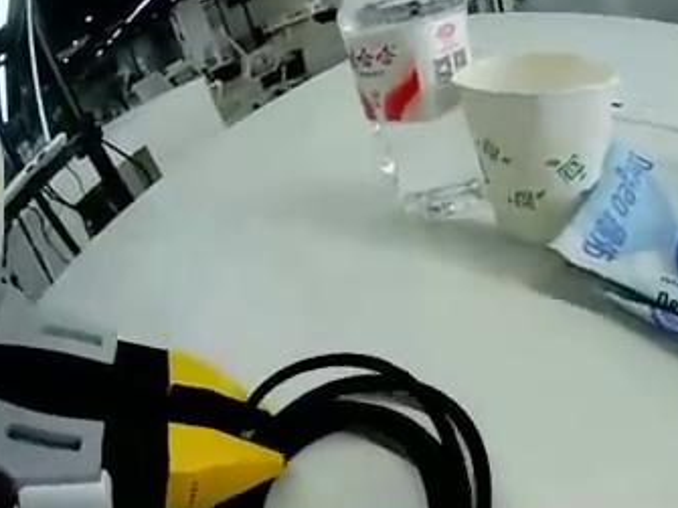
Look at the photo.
The camera is separated from the surface at [529, 466] by 12 centimeters.
Measured in 3D, the distance from the surface at [207, 106] to the surface at [529, 466] is 223 centimeters.
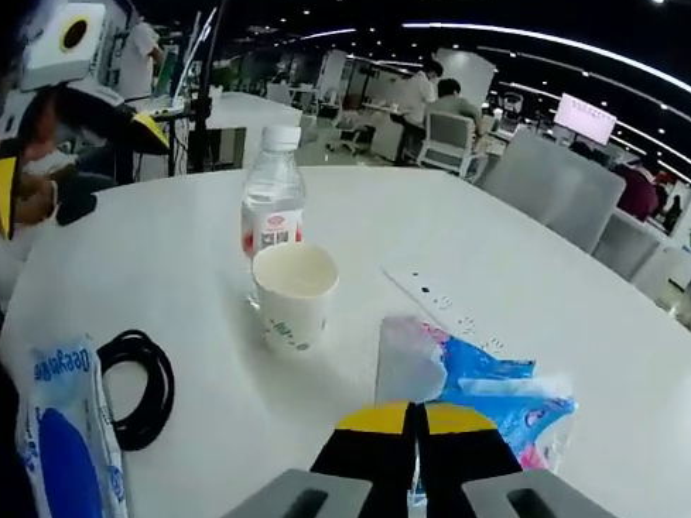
The camera is separated from the surface at [582, 131] by 192 centimeters.
Measured in 3D, the distance from the surface at [239, 209] to the surface at [582, 131] is 292 centimeters.
